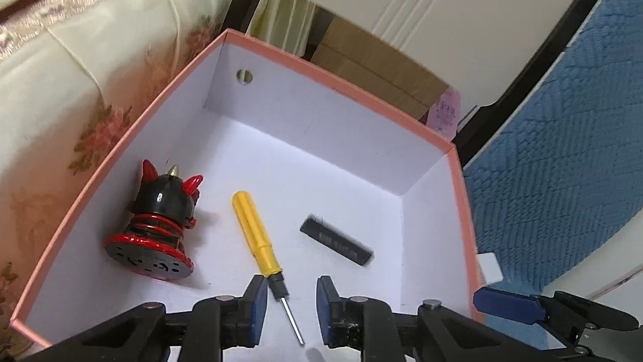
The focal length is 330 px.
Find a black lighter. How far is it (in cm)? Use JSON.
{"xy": [337, 241], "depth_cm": 37.5}
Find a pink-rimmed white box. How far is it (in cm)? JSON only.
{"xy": [462, 203], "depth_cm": 33.0}
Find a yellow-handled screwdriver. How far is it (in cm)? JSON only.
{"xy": [258, 238], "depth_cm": 32.1}
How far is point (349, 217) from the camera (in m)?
0.412
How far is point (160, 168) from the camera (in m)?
0.327
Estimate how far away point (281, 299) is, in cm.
31.5
